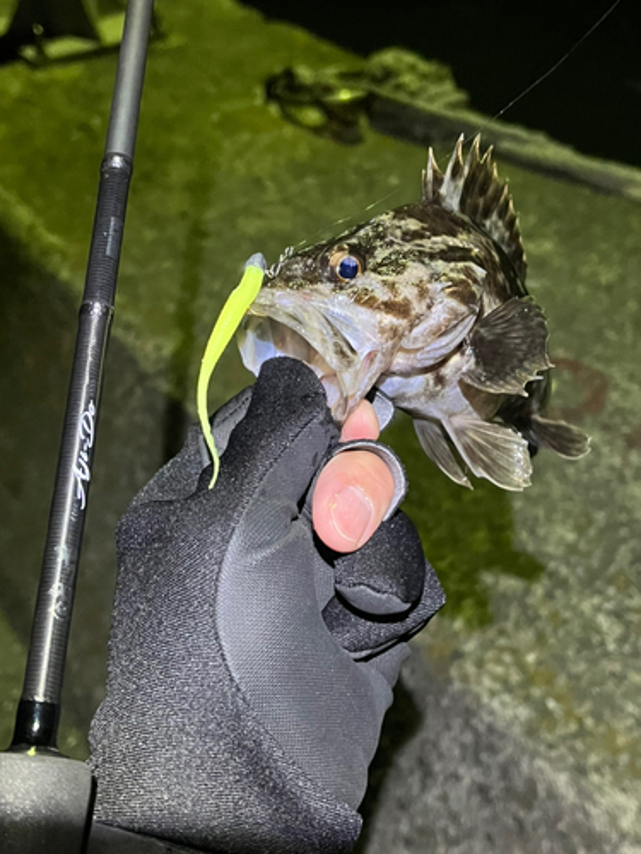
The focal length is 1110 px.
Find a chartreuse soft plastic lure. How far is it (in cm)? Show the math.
Pixel: (223, 340)
Opposite edges: (209, 487), (253, 255)
Size in pixels = sqrt((253 - 209)^2 + (487 - 255)^2) = 236 px
Actual size: about 5.2 cm
Distance from the camera = focal length * actual size / size in pixels = 1110 * 5.2 / 236 = 24.5 cm
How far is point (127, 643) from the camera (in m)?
0.255
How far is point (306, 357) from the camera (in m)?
0.277
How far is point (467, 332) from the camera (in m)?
0.293
